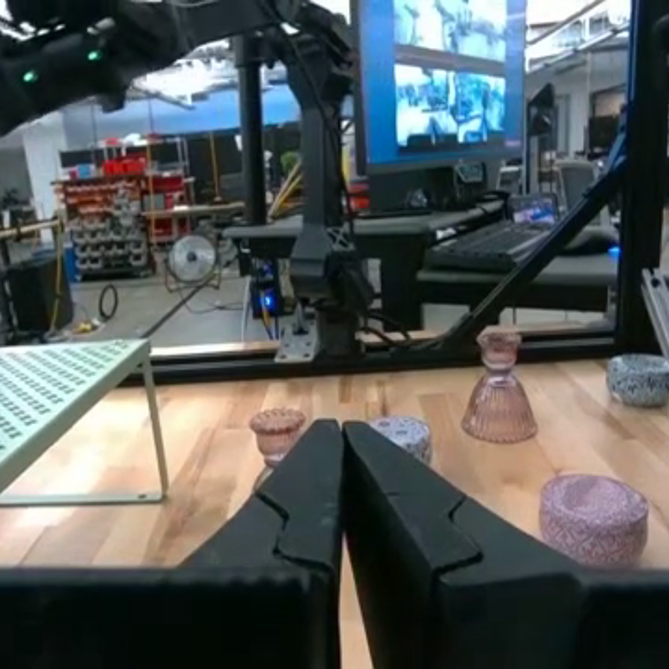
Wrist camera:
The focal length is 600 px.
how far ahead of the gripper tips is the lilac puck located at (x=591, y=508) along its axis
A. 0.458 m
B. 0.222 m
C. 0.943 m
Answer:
B
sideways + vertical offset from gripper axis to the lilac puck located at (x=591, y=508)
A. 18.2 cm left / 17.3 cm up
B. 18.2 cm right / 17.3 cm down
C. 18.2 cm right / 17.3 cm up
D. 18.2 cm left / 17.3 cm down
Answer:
B
